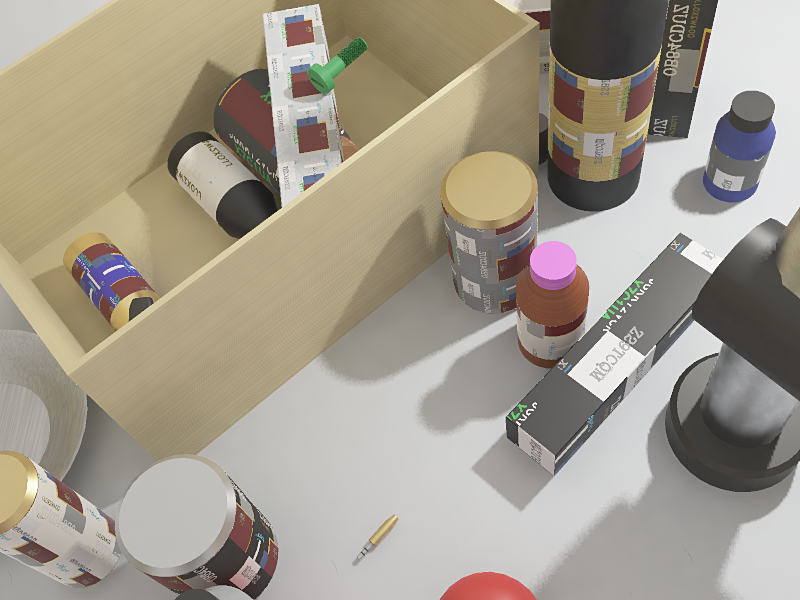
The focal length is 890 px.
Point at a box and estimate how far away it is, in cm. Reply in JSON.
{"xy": [300, 100], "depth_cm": 66.8}
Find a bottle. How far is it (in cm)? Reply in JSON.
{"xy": [551, 304], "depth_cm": 58.7}
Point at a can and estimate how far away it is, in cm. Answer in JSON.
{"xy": [53, 525], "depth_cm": 54.0}
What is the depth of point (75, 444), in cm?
65.2
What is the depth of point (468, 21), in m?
0.665
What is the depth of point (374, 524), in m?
0.616
